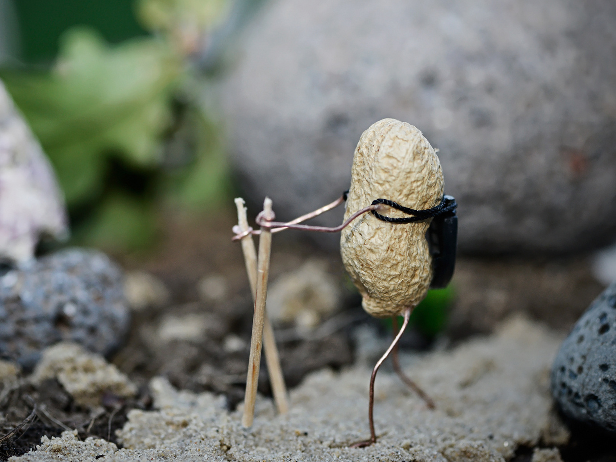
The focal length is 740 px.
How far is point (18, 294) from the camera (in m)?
0.164
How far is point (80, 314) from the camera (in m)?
0.165
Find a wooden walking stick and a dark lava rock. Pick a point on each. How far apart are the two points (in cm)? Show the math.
Wooden walking stick: at (258, 314), depth ≈ 13.5 cm
Dark lava rock: at (57, 306), depth ≈ 16.4 cm
Offset across the image ≈ 4.4 cm
Depth offset = 16.4 - 13.5 = 2.9 cm
Distance = √(offset across the image² + depth offset²) = √(4.4² + 2.9²) = 5.3 cm
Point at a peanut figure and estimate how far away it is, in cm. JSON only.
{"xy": [393, 231], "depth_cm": 12.9}
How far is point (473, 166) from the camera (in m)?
0.190
